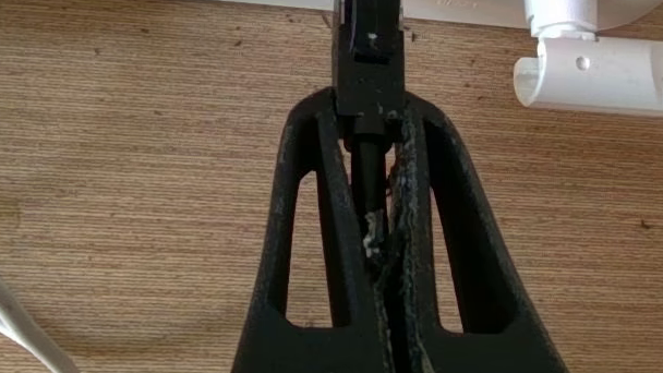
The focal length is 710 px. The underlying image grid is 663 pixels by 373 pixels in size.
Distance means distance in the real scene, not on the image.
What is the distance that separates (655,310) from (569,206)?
2.8 cm

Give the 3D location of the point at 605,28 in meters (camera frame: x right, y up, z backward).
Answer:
(0.062, 0.036, -0.159)

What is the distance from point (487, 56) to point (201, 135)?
0.220ft

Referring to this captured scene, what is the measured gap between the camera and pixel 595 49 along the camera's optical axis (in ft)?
0.45

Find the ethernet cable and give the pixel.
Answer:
(368, 29)

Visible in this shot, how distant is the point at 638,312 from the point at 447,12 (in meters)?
0.08

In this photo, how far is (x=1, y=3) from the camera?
0.14m

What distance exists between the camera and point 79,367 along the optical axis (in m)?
0.13

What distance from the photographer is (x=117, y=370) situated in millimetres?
135

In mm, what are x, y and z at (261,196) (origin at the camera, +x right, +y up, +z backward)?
(-15, -2, -146)

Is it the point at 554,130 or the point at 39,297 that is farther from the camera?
the point at 554,130

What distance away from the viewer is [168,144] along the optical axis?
0.14 m

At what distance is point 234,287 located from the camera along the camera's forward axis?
14.2cm

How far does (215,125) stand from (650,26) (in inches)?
4.14

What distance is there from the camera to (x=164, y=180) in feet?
0.47

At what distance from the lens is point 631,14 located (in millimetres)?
152
